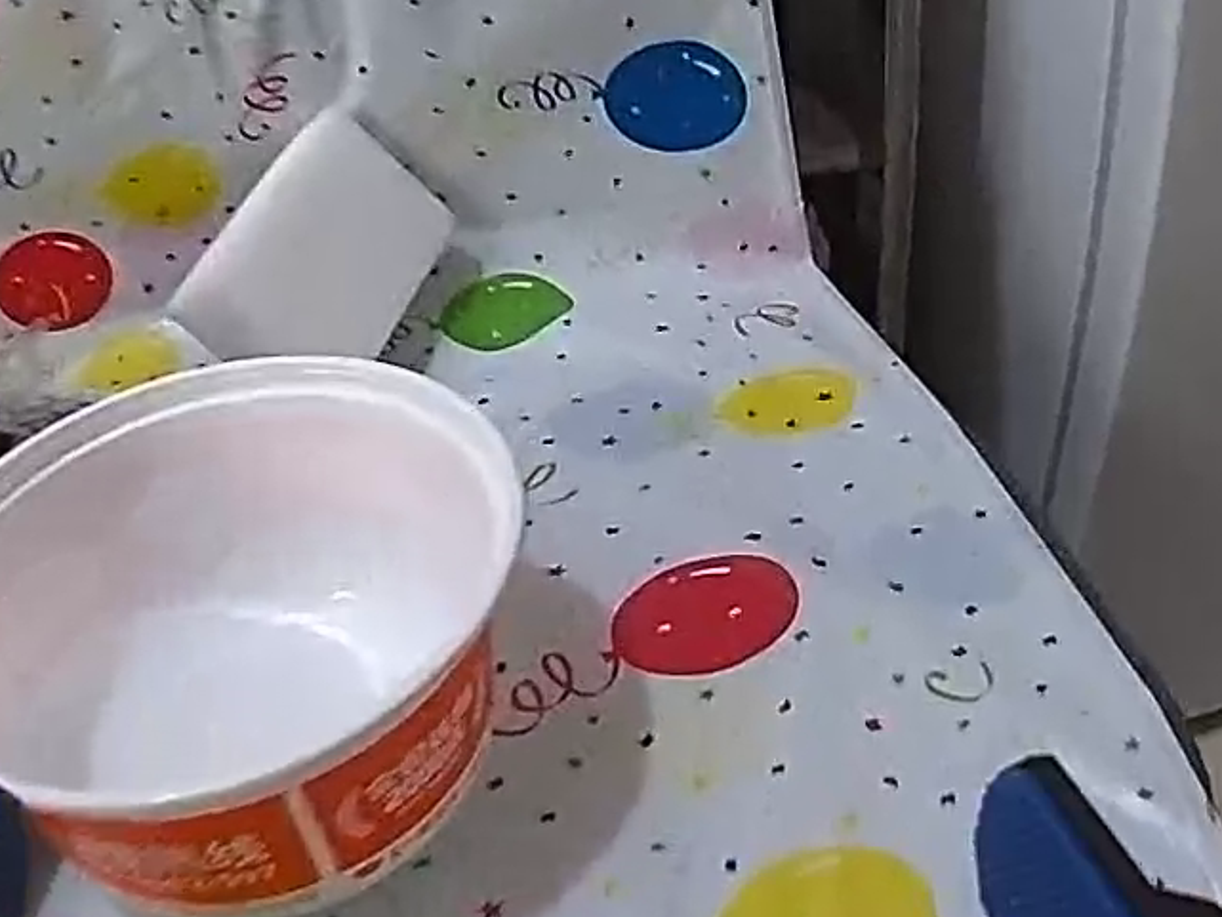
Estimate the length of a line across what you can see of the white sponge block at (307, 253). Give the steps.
Real size ≈ 7.0 cm
Edges: (241, 204), (397, 321)
Size in pixels = √((397 - 241)² + (321 - 204)²) = 195 px
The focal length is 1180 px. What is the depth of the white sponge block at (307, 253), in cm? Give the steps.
Depth = focal length × real size / size in pixels = 1180 × 7.0 / 195 = 42.4 cm
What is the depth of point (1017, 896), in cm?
9.9
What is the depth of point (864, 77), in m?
0.593
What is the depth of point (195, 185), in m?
0.450
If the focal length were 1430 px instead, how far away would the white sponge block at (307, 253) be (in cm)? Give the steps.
Depth = focal length × real size / size in pixels = 1430 × 7.0 / 195 = 51.3 cm
